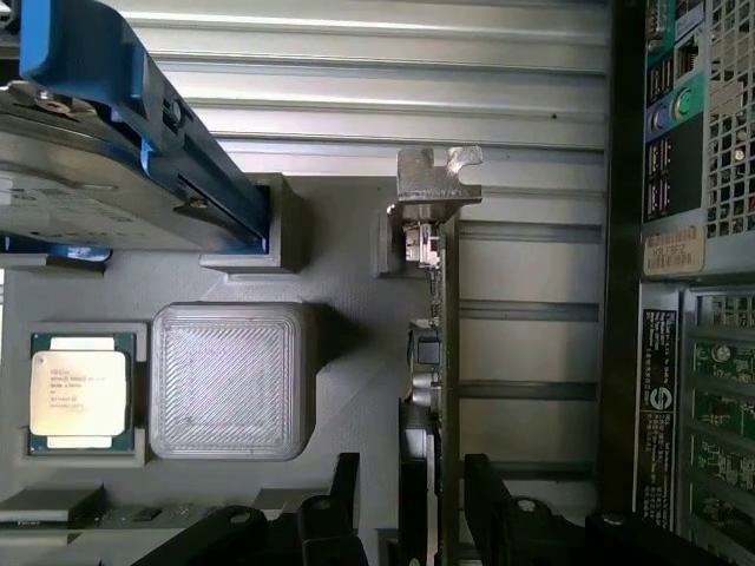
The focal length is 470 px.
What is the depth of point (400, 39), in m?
0.236
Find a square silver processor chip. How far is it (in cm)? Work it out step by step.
Position in the image: (77, 395)
Edge pixels: (30, 393), (126, 393)
Span in pixels = 126 − 30 = 96 px
True span ≈ 4.2 cm
Depth = focal length × true span ÷ span in pixels = 470 × 4.2 ÷ 96 = 20.6 cm
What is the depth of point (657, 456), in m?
0.209
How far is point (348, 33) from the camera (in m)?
0.235
